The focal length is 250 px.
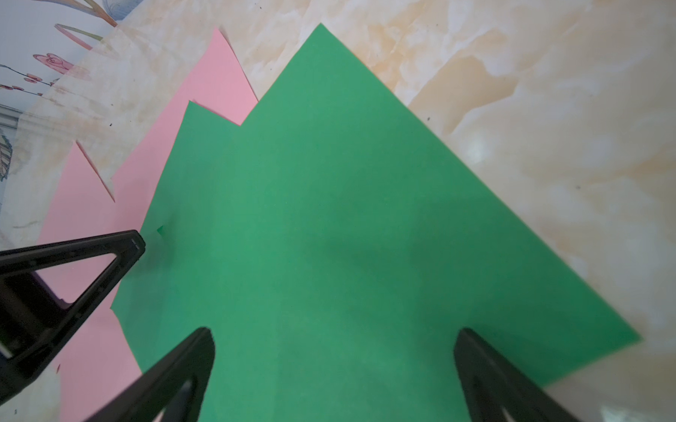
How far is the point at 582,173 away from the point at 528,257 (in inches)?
1.27

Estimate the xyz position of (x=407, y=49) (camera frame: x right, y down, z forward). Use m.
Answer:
(0.034, -0.075, 0.123)

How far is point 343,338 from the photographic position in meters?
0.12

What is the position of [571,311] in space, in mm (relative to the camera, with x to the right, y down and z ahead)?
(77, 31, 85)

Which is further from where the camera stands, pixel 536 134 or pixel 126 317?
pixel 126 317

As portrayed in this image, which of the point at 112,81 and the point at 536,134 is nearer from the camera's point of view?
the point at 536,134

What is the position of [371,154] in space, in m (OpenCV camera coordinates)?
(0.016, -0.026, 0.125)

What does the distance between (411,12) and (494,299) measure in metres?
0.13

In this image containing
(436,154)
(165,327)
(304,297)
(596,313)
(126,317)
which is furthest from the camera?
(126,317)

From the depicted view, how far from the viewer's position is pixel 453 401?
97 mm

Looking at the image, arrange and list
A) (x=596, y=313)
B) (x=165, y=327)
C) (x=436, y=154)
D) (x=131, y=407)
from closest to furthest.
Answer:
(x=131, y=407) < (x=596, y=313) < (x=436, y=154) < (x=165, y=327)

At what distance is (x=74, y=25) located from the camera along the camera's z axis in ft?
1.05

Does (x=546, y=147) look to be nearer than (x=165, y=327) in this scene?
Yes

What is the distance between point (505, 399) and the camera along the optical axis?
0.07 metres

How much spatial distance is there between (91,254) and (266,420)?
13.4 centimetres

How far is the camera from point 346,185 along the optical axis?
0.13m

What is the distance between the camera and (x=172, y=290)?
0.606ft

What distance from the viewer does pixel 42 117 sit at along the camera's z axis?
426mm

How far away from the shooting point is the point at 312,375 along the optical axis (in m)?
0.13

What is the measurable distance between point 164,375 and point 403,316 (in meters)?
0.09

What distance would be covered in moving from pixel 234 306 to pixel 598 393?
162 millimetres

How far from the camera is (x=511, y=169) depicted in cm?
9.7

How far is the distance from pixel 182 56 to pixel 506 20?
25.2 cm
